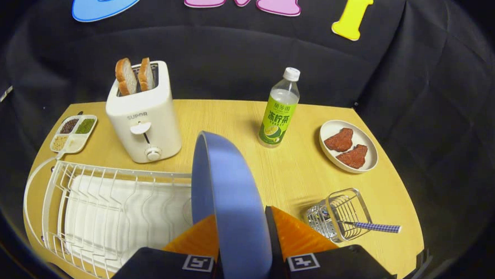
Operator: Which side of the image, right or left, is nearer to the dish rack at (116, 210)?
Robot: Left.
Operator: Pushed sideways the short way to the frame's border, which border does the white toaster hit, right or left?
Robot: Left.
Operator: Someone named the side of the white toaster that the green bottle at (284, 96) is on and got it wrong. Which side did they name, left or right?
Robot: Left.
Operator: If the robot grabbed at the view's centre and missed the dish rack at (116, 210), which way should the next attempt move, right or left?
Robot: Left.
